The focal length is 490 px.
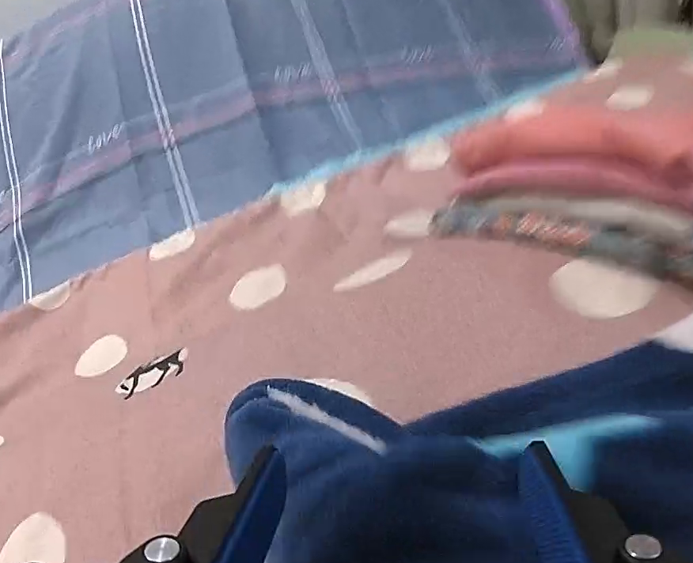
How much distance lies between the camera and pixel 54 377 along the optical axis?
18.67 inches

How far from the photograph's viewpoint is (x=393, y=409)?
25.3cm

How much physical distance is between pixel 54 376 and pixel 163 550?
19.94 inches

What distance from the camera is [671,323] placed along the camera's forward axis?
0.826 ft

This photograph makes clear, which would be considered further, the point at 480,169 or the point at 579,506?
the point at 480,169

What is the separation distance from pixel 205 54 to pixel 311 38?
0.653 feet

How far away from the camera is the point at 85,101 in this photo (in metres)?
0.762

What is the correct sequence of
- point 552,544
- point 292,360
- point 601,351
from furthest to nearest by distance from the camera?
1. point 292,360
2. point 601,351
3. point 552,544

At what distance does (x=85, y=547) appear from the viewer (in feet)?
0.699

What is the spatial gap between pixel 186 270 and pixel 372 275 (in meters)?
0.283

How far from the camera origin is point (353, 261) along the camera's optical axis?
0.534 meters

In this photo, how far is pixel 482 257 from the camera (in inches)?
14.74

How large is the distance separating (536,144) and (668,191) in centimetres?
12.4

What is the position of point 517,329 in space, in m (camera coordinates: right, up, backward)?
(0.105, -0.029, -0.288)

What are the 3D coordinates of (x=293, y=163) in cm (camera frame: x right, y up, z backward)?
(-9.1, 19.7, -79.6)

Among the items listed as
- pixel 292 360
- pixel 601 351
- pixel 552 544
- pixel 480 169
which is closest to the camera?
pixel 552 544

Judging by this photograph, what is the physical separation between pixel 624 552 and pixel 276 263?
0.534 meters

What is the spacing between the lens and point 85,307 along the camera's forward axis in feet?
1.884

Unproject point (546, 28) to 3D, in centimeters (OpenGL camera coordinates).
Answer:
(44.1, 60.6, -96.5)

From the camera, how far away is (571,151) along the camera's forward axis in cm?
31.8

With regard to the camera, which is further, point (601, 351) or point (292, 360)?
point (292, 360)

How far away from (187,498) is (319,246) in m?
0.397

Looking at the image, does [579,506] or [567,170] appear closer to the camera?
[579,506]
